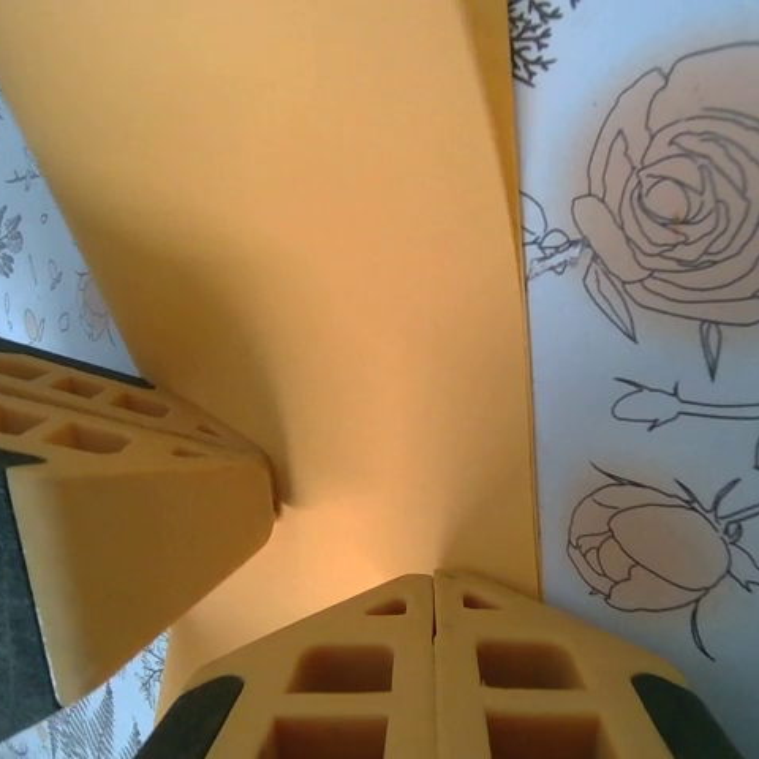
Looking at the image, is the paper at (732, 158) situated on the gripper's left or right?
right
